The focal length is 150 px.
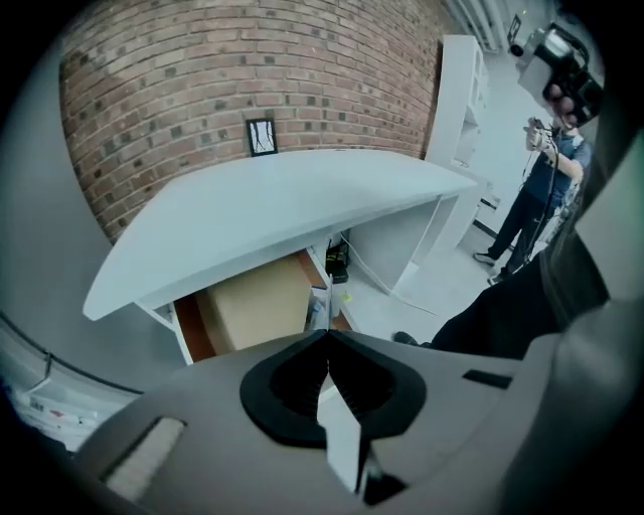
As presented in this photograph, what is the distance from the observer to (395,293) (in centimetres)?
95.1

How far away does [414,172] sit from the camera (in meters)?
0.40

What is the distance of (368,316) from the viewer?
2.810ft

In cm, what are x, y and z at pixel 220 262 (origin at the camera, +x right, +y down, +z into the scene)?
(-9.6, 0.5, 12.3)

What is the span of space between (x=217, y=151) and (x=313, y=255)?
59.4cm

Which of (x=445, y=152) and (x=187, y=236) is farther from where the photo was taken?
(x=445, y=152)

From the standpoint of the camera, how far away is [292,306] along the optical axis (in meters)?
0.34

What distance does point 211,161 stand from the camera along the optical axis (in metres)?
0.46

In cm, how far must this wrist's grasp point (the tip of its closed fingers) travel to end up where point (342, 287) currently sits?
89.6

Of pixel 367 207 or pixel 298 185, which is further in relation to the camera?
pixel 298 185

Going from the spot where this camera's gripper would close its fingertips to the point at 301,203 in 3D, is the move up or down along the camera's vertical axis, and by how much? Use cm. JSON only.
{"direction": "up", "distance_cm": 12.4}

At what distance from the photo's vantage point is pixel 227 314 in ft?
0.99

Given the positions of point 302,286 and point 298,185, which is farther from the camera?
point 302,286

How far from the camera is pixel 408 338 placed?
715 millimetres

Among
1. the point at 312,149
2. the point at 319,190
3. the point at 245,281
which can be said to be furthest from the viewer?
the point at 312,149

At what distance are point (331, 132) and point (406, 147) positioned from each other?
2.491 feet

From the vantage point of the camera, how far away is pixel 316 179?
273 mm

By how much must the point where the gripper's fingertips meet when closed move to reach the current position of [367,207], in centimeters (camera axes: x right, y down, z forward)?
(4.8, -11.9, 8.5)

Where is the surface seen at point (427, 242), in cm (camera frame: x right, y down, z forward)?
(66.8, -9.0, 89.5)

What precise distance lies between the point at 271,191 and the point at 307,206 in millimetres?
87

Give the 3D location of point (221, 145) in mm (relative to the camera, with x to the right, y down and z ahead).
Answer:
(-407, -436, 445)

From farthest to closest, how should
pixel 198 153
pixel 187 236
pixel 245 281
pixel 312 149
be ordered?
pixel 312 149 → pixel 198 153 → pixel 245 281 → pixel 187 236

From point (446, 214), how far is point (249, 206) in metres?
0.97

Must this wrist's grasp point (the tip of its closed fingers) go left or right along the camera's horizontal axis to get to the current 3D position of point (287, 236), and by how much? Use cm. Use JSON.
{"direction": "left", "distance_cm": 4.7}

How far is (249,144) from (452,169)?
1.50m

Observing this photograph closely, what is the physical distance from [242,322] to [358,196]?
1.160 feet

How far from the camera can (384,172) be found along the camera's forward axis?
0.35 meters
